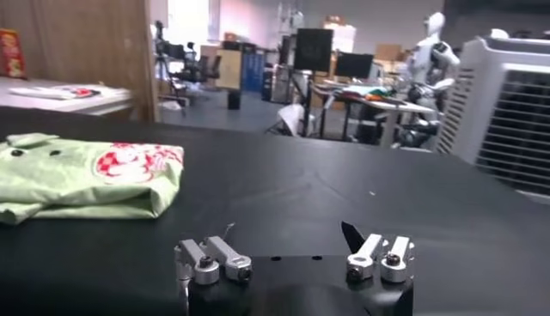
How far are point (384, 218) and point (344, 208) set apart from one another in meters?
0.06

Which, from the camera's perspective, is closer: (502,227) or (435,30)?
(502,227)

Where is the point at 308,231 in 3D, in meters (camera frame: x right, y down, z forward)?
(0.040, 0.087, 0.357)

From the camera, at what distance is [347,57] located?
12.987ft

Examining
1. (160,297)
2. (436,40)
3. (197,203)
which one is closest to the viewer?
(160,297)

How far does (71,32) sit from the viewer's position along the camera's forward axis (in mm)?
1414

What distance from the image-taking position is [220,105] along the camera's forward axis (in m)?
5.61

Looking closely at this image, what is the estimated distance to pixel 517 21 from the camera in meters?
6.95

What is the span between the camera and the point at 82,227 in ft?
1.06

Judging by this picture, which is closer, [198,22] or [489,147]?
[489,147]

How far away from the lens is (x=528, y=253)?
352 mm

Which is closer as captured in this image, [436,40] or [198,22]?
[436,40]

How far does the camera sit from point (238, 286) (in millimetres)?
147

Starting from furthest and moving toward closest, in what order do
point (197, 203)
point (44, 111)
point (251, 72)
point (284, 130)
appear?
point (251, 72)
point (284, 130)
point (44, 111)
point (197, 203)

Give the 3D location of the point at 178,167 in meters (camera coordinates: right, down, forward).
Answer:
(-0.145, 0.008, 0.417)

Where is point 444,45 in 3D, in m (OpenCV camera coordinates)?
(1.460, -1.012, 2.425)

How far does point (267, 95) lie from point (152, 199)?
6.72m

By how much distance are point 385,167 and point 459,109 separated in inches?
35.11

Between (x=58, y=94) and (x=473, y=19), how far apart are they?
8833 millimetres

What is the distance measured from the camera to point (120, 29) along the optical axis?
143.5 centimetres

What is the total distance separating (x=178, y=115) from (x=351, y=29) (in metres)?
4.36

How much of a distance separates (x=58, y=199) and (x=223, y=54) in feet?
25.16

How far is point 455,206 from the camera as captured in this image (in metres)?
0.46
